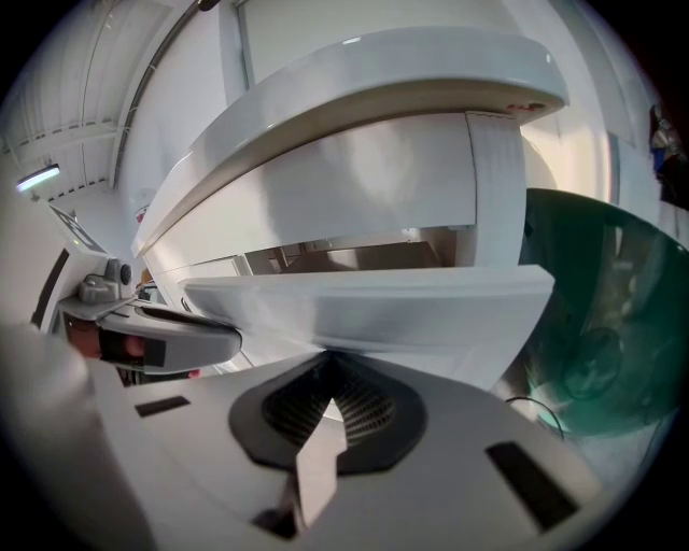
In the depth comparison of the spot at pixel (444, 220) and the spot at pixel (209, 273), the closer one is the spot at pixel (444, 220).
The spot at pixel (460, 151) lies at roughly eight centimetres from the camera.
From the camera's viewpoint, the closer of the spot at pixel (243, 167) and the spot at pixel (346, 136) is the spot at pixel (346, 136).
Relative to the camera, the spot at pixel (313, 318) sits at a depth of ten centimetres.
The range from the camera to the spot at pixel (359, 226) is thirteen centimetres.
